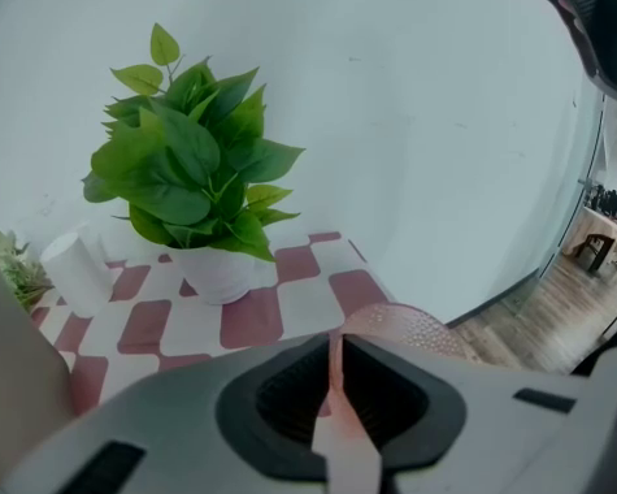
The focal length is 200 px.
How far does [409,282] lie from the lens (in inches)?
21.96

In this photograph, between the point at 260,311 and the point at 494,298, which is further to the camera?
the point at 494,298

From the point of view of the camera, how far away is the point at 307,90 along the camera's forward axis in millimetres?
256

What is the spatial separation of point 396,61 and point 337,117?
6.31 inches

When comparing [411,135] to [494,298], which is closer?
[411,135]

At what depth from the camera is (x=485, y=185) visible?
17.22 inches

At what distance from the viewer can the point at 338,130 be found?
298 mm

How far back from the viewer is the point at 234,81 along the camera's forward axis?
6.81 inches

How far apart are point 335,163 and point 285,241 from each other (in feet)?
0.553

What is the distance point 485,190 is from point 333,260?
55.7cm

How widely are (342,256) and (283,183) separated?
159 millimetres

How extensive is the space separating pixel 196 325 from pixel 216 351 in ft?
0.152

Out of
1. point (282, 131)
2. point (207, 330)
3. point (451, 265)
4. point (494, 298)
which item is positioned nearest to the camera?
point (207, 330)

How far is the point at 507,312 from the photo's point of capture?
3.508 ft

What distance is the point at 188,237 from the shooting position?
0.169m

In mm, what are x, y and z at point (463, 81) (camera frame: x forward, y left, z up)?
(268, -328, 372)

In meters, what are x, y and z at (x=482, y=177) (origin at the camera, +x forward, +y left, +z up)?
(0.419, -0.502, 0.205)

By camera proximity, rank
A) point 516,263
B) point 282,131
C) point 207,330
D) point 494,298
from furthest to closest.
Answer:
1. point 494,298
2. point 516,263
3. point 282,131
4. point 207,330

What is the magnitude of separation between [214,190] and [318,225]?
0.757ft

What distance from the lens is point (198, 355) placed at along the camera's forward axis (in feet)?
0.602

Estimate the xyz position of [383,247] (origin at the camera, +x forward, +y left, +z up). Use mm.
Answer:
(453, -183, -2)

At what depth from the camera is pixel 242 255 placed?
0.720 ft

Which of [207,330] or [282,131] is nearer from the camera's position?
[207,330]
